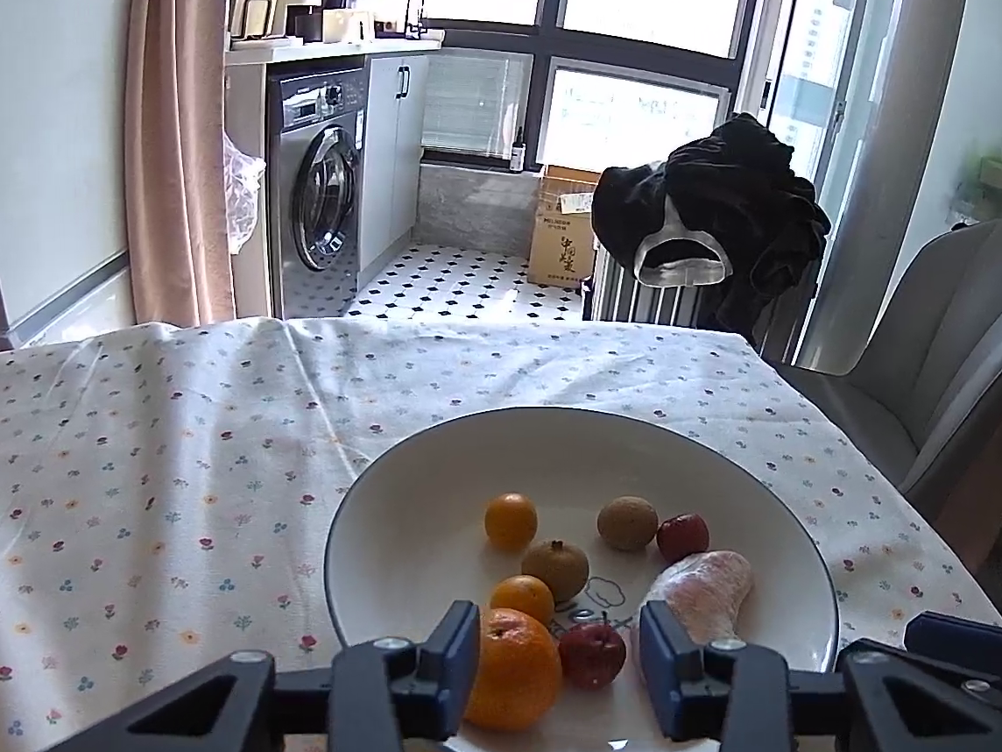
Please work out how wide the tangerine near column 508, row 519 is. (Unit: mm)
I'd estimate 24 mm.
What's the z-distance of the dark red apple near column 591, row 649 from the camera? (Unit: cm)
Close to 23.5 cm.
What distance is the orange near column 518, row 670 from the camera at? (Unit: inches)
The orange near column 518, row 670 sits about 8.2 in away.
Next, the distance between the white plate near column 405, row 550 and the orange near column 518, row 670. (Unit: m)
Estimated: 0.086 m.
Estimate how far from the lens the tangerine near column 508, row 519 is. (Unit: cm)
Close to 28.6 cm.
